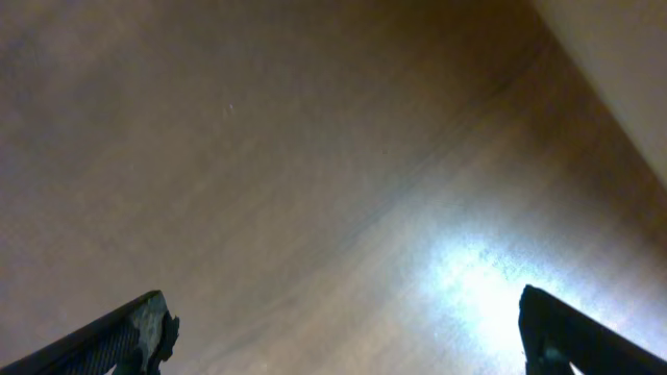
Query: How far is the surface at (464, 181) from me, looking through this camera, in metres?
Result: The surface at (464, 181) sits about 0.342 m away.
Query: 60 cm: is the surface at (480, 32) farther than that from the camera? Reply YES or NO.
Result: NO
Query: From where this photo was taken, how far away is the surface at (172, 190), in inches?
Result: 11.9 in.
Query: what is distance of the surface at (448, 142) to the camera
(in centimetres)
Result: 33.7 cm, roughly.
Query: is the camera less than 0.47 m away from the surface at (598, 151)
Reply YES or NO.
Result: YES
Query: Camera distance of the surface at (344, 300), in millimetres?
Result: I'd estimate 331 mm.
